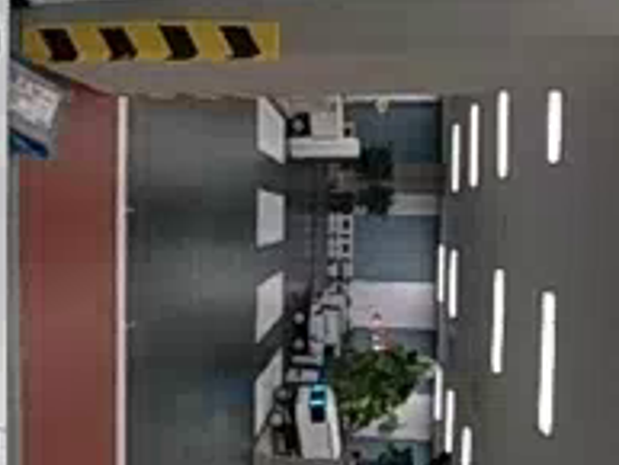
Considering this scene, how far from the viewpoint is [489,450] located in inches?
348.47

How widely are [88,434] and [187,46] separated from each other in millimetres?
1738

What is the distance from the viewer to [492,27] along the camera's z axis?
1953 mm

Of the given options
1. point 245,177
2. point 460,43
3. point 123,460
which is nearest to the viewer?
point 460,43

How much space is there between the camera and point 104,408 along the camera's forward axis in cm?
304.8

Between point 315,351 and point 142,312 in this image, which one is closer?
point 142,312

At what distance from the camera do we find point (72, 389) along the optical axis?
275.1 cm

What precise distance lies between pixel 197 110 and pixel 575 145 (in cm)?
311.5

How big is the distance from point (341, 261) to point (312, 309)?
2.345 metres

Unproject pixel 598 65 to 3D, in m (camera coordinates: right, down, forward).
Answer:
(0.910, -0.528, 2.243)

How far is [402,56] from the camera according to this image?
2126 mm

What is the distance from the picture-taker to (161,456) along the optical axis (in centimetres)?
380.9

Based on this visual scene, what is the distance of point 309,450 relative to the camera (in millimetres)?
6830

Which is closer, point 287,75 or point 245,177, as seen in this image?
point 287,75

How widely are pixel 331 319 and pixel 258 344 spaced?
117.41 inches

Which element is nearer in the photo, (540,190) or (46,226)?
(46,226)

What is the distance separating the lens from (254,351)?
6619 mm

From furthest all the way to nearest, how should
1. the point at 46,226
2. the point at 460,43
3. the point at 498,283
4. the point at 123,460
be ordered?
the point at 498,283 → the point at 123,460 → the point at 46,226 → the point at 460,43

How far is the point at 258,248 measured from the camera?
6705 mm

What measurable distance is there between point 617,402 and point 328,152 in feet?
17.771

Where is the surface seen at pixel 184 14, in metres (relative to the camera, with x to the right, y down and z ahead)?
(-0.371, -0.642, 2.033)

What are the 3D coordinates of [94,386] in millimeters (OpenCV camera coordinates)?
(-931, 665, 2947)

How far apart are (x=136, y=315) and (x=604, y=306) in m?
3.266
